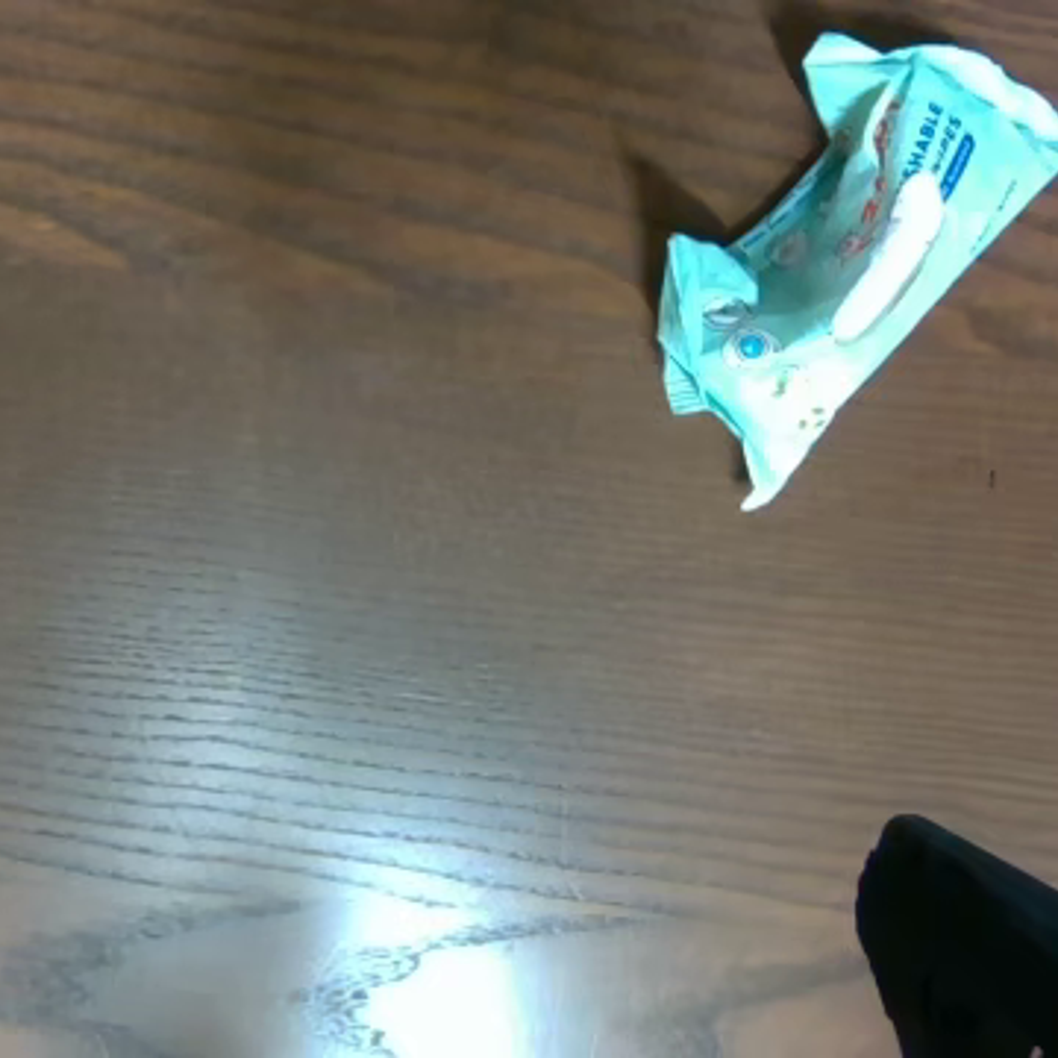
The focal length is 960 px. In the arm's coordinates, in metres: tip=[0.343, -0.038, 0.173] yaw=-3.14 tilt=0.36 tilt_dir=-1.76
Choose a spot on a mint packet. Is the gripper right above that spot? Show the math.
Mint packet: at (794, 307)
Going straight down, the gripper lands at: (354, 582)
Offset right in the image ≈ 0.108 m
Offset up in the image ≈ 0.076 m
Image right, in the arm's axes = (cos(yaw), sin(yaw)) = (cos(-3.14), sin(-3.14)) = (-1.000, -0.002)
Image up, in the arm's axes = (-sin(yaw), cos(yaw)) = (0.002, -1.000)
Move = offset right · image right + offset up · image up = 0.108 · (-1.000, -0.002) + 0.076 · (0.002, -1.000) = (-0.108, -0.076) m
Goal = tip + move = (0.343, -0.038) + (-0.108, -0.076) = (0.235, -0.114) m
Distance to move = √((-0.108)² + (-0.076)²) = 0.132 m
Lined up (within 0.02 m)? 0.132 ≥ 0.02, so no
